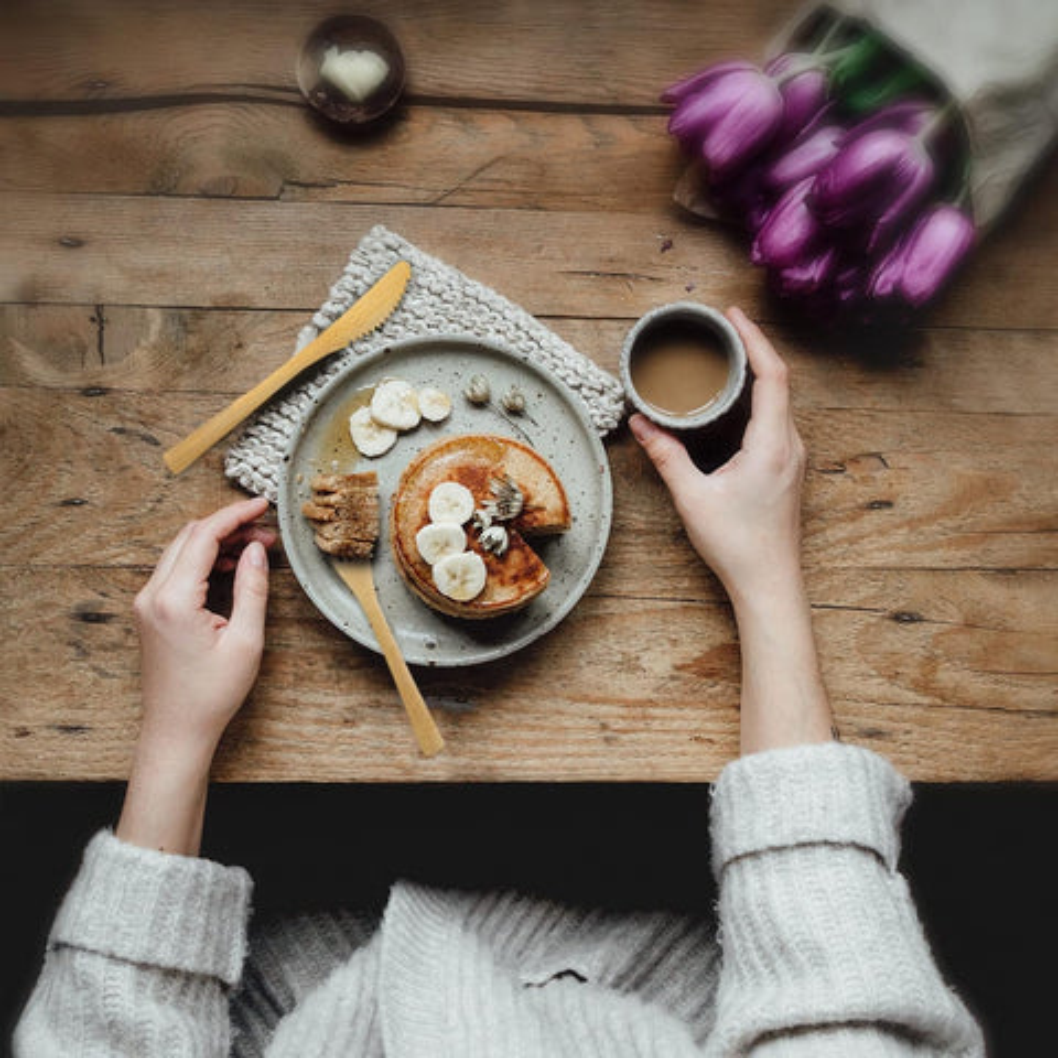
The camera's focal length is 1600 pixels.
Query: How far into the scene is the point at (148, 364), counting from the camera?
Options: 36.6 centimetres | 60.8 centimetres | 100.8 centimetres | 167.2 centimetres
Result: 100.8 centimetres
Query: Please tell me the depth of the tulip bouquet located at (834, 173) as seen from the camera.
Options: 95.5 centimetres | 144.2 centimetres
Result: 95.5 centimetres
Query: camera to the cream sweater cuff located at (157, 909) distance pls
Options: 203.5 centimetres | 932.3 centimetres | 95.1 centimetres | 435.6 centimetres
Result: 95.1 centimetres
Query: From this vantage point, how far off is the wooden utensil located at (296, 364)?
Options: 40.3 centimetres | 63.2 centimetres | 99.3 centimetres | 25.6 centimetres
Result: 99.3 centimetres
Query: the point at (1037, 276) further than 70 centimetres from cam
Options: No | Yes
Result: Yes
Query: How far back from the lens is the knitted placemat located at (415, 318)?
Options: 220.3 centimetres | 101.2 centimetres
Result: 101.2 centimetres
